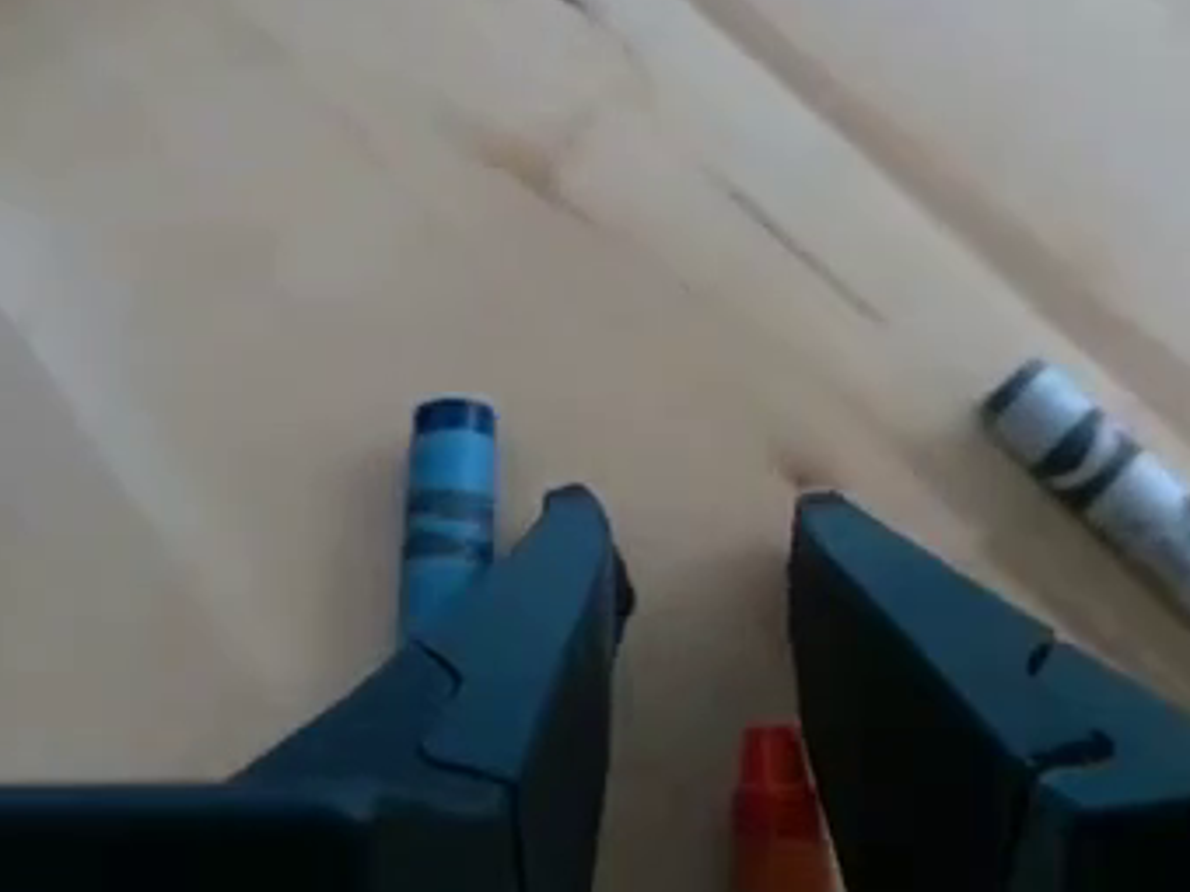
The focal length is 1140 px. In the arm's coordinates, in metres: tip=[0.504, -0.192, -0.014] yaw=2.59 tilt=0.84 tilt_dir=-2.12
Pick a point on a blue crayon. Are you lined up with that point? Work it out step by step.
Blue crayon: at (449, 498)
Going straight down, the gripper lands at: (707, 544)
Offset right in the picture ≈ -0.022 m
Offset up in the picture ≈ -0.002 m
Picture right, in the arm's axes = (cos(yaw), sin(yaw)) = (cos(2.59), sin(2.59)) = (-0.852, 0.524)
Picture up, in the arm's axes = (-sin(yaw), cos(yaw)) = (-0.524, -0.852)
Move = offset right × picture right + offset up × picture up = -0.022 × (-0.852, 0.524) + (-0.002) × (-0.524, -0.852) = (0.020, -0.010) m
Target = tip + move = (0.504, -0.192) + (0.020, -0.010) = (0.524, -0.202) m
Distance to move = √(0.020² + (-0.010)²) = 0.022 m
Lined up (within 0.02 m)? 0.022 ≥ 0.02, so no
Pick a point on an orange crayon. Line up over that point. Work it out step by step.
Orange crayon: at (771, 837)
Going straight down, the gripper lands at: (707, 544)
Offset right in the picture ≈ 0.002 m
Offset up in the picture ≈ -0.027 m
Picture right, in the arm's axes = (cos(yaw), sin(yaw)) = (cos(2.59), sin(2.59)) = (-0.852, 0.524)
Picture up, in the arm's axes = (-sin(yaw), cos(yaw)) = (-0.524, -0.852)
Move = offset right × picture right + offset up × picture up = 0.002 × (-0.852, 0.524) + (-0.027) × (-0.524, -0.852) = (0.012, 0.024) m
Target = tip + move = (0.504, -0.192) + (0.012, 0.024) = (0.516, -0.168) m
Distance to move = √(0.012² + 0.024²) = 0.027 m
Lined up before moving (within 0.02 m)? 0.027 ≥ 0.02, so no
